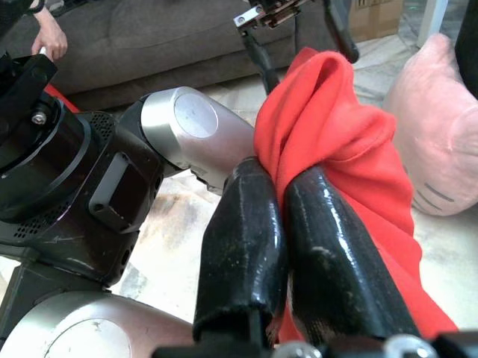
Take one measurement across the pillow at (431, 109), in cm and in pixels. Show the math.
True size ≈ 42.4 cm
Endpoints: (415, 54), (462, 209)
Size in pixels = sqrt((462 - 415)^2 + (209 - 54)^2) = 162 px
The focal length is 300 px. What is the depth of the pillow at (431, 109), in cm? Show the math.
Distance from the camera = focal length * true size / size in pixels = 300 * 42.4 / 162 = 78.5 cm
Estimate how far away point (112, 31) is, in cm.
104.5
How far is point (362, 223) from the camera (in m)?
0.061
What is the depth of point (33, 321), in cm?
17.5
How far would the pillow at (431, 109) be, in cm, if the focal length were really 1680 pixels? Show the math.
Distance from the camera = focal length * true size / size in pixels = 1680 * 42.4 / 162 = 439.7 cm
